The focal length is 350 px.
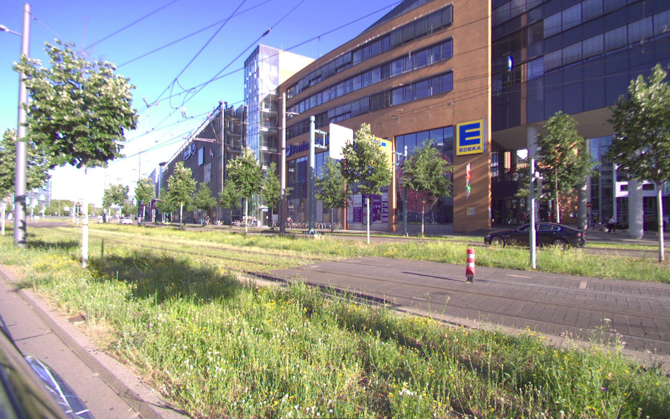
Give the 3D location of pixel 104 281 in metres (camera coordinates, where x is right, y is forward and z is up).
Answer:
(-4.53, 7.00, -1.44)

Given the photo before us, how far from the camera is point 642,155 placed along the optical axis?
12324 millimetres

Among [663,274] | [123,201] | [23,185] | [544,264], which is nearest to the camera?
[663,274]

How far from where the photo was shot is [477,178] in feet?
106

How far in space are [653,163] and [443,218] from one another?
28.8m

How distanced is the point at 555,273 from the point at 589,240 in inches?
313

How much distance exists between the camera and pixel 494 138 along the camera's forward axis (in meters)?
37.1

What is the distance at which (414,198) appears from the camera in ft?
121

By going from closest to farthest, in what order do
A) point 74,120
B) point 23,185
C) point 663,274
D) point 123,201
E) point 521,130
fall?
point 74,120, point 663,274, point 23,185, point 521,130, point 123,201

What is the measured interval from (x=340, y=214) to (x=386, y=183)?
27.7 m

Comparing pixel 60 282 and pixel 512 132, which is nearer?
pixel 60 282

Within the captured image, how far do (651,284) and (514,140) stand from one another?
33116mm

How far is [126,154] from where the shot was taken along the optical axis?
9765 mm

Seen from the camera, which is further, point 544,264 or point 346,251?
point 346,251

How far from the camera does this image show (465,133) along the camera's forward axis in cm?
3274

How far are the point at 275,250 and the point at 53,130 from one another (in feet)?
36.1

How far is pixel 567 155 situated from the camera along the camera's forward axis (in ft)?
69.3

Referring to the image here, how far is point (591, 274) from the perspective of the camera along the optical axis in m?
9.92

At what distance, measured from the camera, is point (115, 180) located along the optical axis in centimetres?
4893

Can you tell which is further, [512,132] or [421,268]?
[512,132]

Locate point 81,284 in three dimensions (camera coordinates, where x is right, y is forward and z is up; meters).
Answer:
(-4.69, 6.57, -1.40)

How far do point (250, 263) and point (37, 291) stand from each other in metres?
6.67

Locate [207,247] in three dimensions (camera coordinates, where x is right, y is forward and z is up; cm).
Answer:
(-679, 1933, -209)
